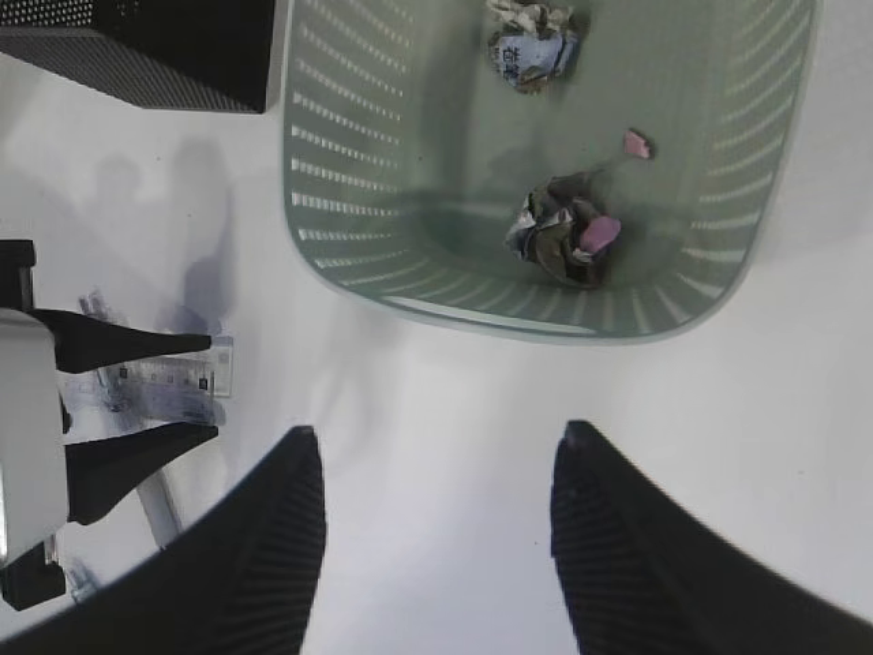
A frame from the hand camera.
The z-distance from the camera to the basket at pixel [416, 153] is 30 centimetres.
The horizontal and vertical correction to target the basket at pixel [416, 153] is 0 centimetres left and 1 centimetre up.
